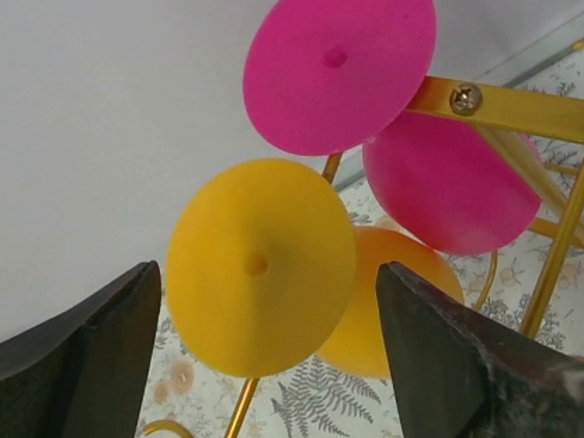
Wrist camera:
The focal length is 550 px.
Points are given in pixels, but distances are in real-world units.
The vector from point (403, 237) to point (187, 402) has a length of 46.9 centimetres.
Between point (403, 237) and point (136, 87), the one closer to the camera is point (403, 237).
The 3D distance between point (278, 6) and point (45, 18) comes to 21.0 centimetres.
